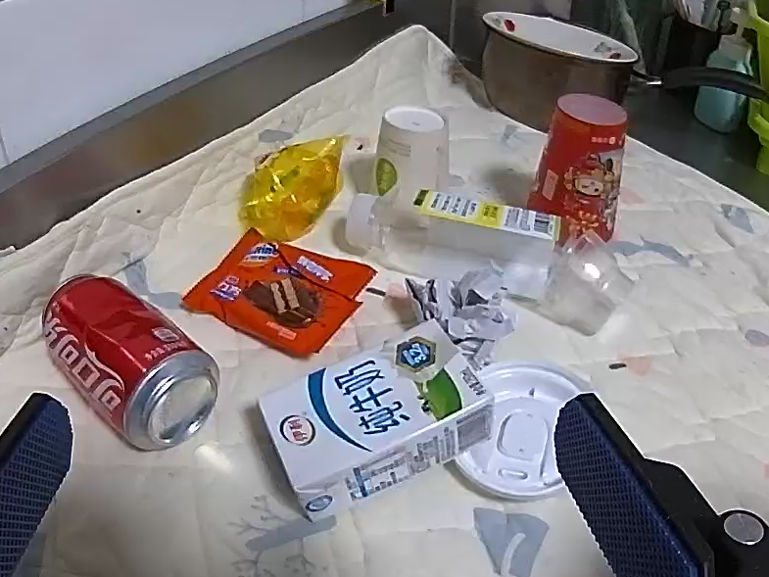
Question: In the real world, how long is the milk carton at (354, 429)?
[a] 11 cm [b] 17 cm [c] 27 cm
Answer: a

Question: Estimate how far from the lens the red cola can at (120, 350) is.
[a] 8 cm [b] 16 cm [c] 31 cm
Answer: c

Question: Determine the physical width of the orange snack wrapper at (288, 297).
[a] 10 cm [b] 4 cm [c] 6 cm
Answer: a

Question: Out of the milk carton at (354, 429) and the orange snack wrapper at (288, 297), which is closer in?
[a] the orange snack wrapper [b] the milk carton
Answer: b

